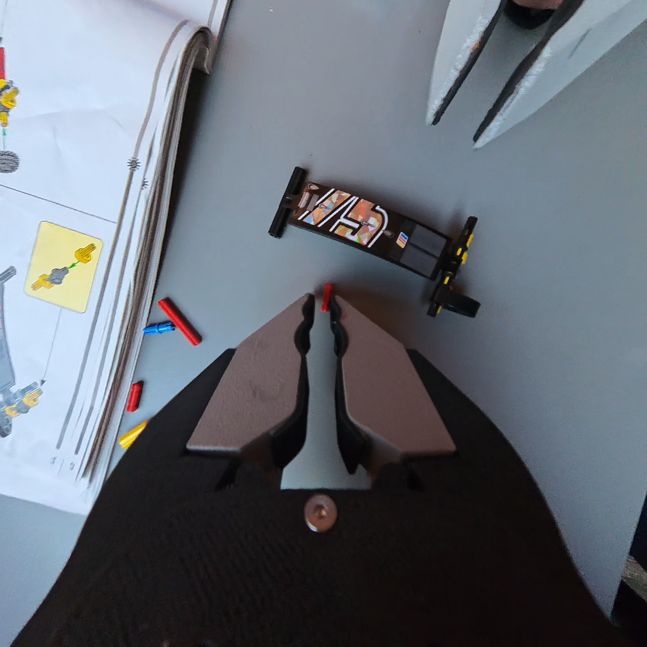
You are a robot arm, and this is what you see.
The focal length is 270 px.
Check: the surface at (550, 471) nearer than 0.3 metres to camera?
yes
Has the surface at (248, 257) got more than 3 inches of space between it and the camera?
yes
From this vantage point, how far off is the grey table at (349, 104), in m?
0.157
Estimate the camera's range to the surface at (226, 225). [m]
0.154
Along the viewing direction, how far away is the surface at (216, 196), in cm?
15.3
